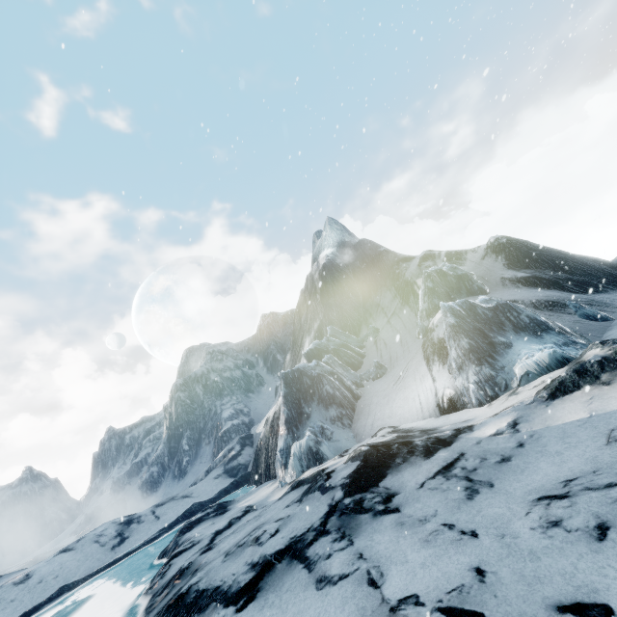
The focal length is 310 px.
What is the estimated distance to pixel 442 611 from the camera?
4391mm

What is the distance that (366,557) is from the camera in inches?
267

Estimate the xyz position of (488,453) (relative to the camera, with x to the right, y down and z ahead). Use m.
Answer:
(5.28, 4.26, 9.05)

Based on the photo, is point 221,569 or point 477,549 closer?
point 477,549

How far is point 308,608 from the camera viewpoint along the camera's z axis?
20.2 feet

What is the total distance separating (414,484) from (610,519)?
4.95 meters

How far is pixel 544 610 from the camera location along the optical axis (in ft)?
12.5

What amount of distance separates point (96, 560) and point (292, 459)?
75.3ft

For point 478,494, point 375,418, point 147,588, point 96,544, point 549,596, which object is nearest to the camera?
point 549,596

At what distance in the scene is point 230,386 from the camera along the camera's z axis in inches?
2667

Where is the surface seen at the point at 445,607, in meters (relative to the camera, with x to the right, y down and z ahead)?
(1.98, 4.31, 4.45)

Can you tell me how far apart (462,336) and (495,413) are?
7.18 m

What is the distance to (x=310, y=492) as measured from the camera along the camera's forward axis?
11633 millimetres

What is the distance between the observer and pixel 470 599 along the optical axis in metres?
4.44

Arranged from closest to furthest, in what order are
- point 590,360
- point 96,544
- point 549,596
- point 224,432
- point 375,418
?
point 549,596 → point 590,360 → point 375,418 → point 96,544 → point 224,432

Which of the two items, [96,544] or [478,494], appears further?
[96,544]

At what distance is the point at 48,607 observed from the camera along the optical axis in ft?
68.3

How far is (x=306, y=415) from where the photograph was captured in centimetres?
2430

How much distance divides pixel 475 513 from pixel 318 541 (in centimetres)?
414

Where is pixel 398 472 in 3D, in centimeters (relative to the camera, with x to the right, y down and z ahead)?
(299, 546, 1024)

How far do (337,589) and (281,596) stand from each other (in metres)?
1.70

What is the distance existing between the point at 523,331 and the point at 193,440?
2351 inches

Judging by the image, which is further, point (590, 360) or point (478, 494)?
point (590, 360)
